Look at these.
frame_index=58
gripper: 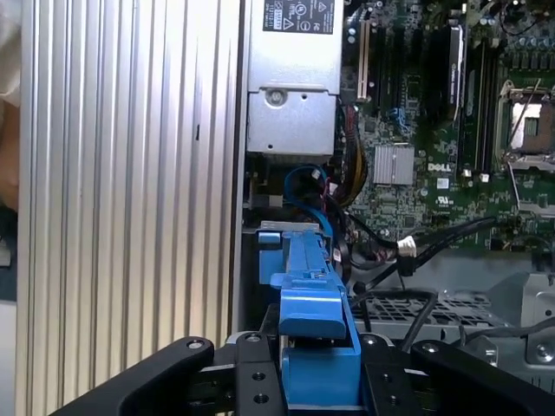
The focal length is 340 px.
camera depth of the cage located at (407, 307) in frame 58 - 14.5 in
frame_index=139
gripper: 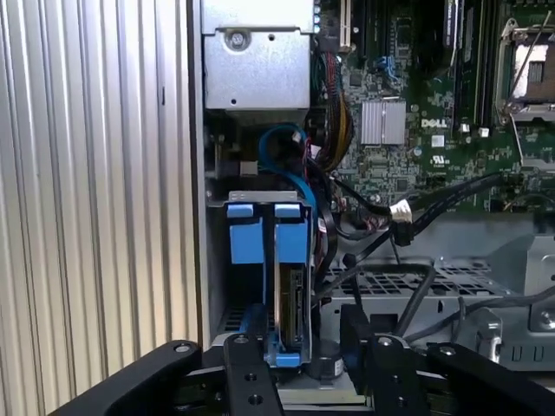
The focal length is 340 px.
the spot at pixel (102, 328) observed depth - 15.6 in
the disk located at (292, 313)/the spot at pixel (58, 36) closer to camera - the disk located at (292, 313)
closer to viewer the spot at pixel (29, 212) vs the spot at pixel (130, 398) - the spot at pixel (130, 398)
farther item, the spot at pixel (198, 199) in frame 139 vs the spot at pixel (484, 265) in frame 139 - the spot at pixel (484, 265) in frame 139
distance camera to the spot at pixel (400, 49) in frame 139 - 13.2 in
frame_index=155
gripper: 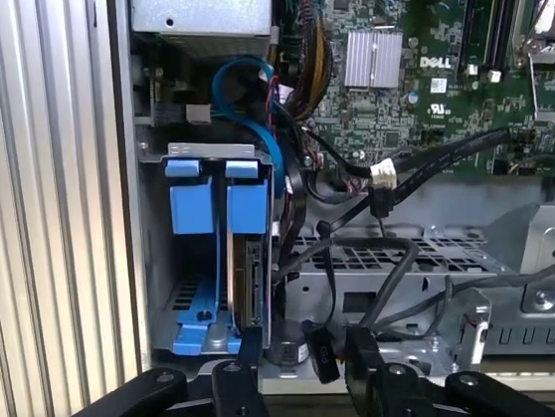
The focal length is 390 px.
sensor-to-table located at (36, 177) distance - 13.7 in
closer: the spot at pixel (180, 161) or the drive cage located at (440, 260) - the spot at pixel (180, 161)
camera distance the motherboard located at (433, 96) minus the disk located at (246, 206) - 4.9 in
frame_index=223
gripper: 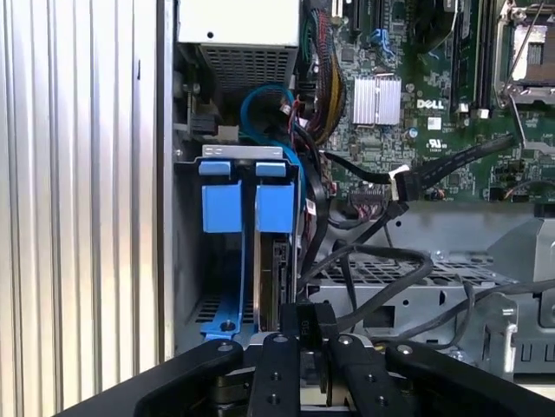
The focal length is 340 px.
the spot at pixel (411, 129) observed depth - 12.6 in
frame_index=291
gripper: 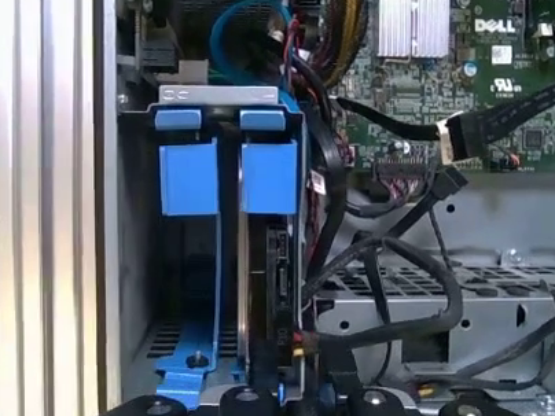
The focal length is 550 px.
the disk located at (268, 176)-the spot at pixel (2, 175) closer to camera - the disk located at (268, 176)
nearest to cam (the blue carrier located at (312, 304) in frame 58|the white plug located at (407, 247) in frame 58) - the blue carrier
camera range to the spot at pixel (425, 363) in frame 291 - 10.7 in
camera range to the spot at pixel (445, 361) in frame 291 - 10.8 in
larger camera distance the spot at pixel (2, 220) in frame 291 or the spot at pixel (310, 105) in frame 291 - the spot at pixel (2, 220) in frame 291
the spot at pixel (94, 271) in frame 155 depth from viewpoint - 14.7 in
